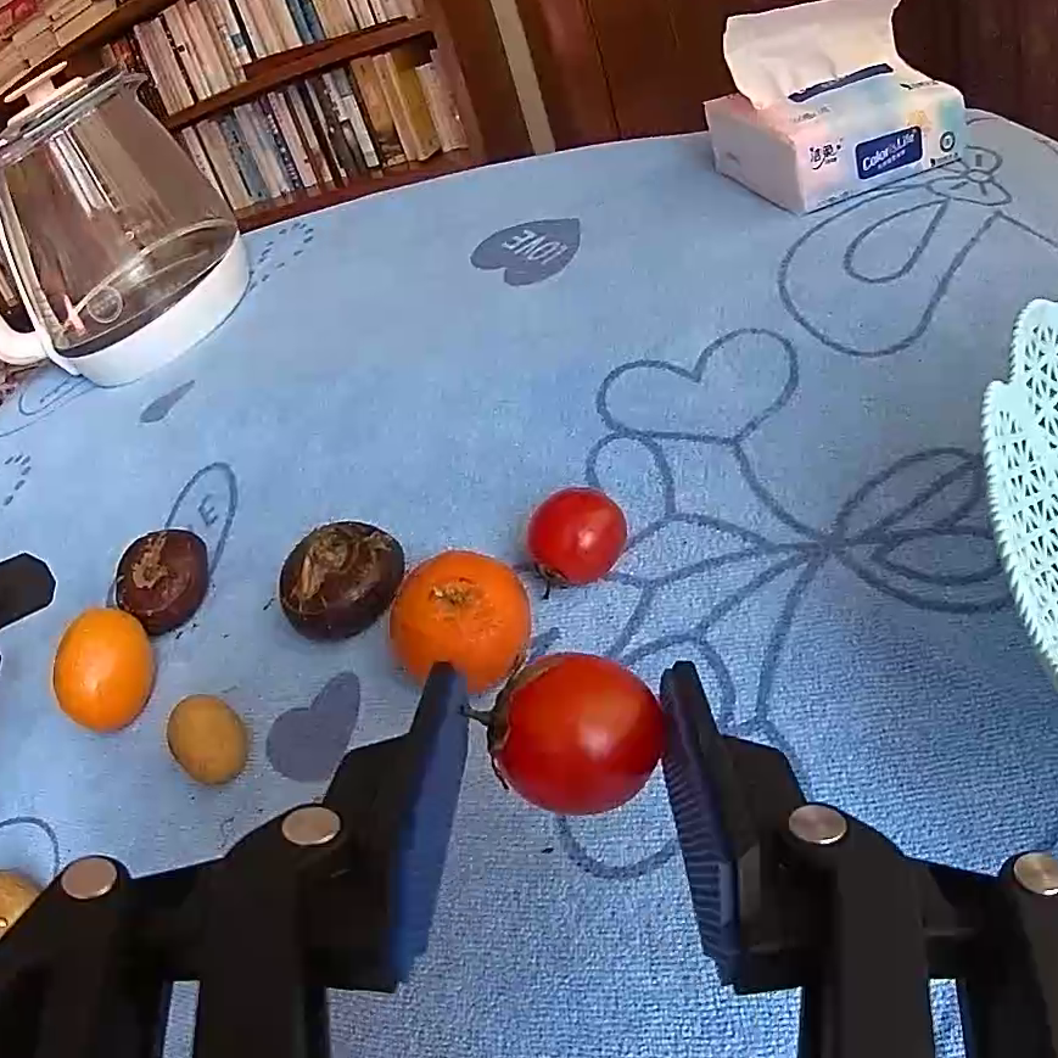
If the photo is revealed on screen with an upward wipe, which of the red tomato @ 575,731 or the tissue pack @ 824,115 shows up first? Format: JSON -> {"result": "the red tomato"}
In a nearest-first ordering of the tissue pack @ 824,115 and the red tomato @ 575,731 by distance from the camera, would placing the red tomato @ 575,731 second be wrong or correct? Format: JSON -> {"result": "wrong"}
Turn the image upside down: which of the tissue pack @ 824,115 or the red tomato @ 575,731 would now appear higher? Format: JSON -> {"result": "the red tomato"}
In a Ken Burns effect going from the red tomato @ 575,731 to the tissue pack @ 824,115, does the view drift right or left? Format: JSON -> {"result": "right"}
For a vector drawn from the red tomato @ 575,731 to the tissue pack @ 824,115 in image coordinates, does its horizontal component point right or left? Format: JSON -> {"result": "right"}
